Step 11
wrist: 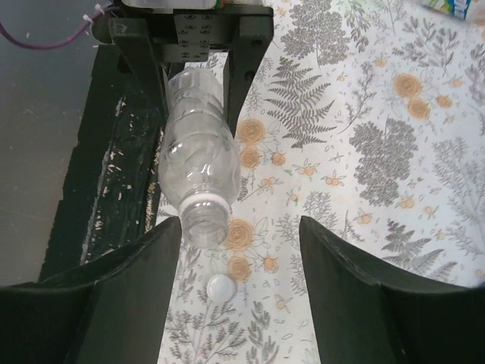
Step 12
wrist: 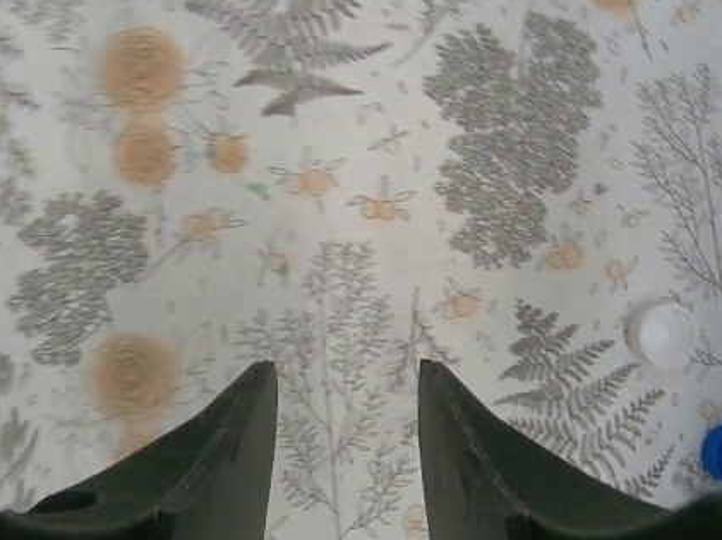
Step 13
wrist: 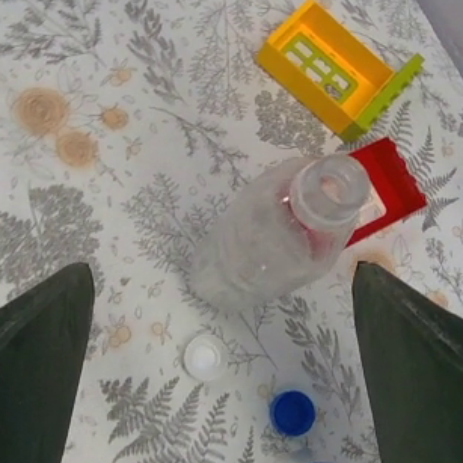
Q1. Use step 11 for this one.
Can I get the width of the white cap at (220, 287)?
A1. 3.3cm.

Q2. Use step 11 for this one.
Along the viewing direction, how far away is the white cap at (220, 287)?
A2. 36.1cm.

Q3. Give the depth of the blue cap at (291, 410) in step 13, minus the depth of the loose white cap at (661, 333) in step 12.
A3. 8.9cm.

